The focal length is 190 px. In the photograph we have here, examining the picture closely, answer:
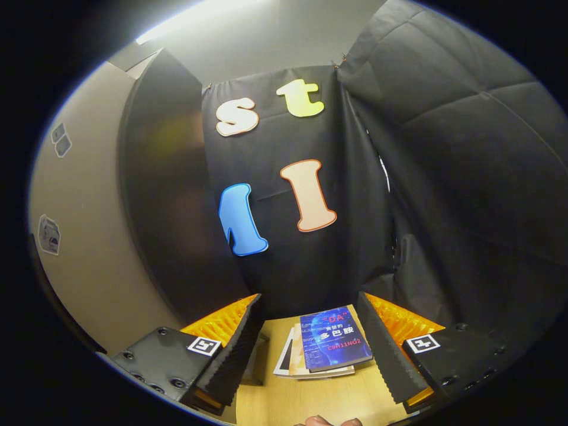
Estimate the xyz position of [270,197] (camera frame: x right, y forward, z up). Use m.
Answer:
(-0.054, 0.751, 0.068)

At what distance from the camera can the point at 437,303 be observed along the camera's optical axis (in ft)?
1.434

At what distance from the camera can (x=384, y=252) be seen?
27.01 inches

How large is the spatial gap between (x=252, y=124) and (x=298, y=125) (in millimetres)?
199

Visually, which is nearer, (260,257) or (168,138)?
(168,138)

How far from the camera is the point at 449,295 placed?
1.246 feet

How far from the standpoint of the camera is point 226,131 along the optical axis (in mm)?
730

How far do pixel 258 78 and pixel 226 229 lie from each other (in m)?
0.861

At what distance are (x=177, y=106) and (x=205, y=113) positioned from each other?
0.470m

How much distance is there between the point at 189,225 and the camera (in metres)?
0.368

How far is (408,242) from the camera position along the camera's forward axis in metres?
0.605

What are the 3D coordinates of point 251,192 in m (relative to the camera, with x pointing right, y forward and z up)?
(-0.131, 0.750, 0.092)

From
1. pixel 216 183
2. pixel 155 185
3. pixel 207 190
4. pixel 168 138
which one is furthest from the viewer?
pixel 216 183

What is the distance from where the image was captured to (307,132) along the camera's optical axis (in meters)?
0.742

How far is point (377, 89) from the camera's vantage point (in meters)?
0.462

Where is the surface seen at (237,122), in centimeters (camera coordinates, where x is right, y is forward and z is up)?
(-21.8, 73.4, 45.0)

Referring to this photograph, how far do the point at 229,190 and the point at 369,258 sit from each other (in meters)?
0.658

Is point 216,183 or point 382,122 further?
point 216,183

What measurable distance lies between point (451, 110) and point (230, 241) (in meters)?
0.836

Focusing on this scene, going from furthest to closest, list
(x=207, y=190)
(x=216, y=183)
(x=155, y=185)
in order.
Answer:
(x=216, y=183)
(x=207, y=190)
(x=155, y=185)

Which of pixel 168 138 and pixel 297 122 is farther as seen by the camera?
pixel 297 122

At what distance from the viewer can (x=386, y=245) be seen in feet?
2.234

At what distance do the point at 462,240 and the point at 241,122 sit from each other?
94.2cm
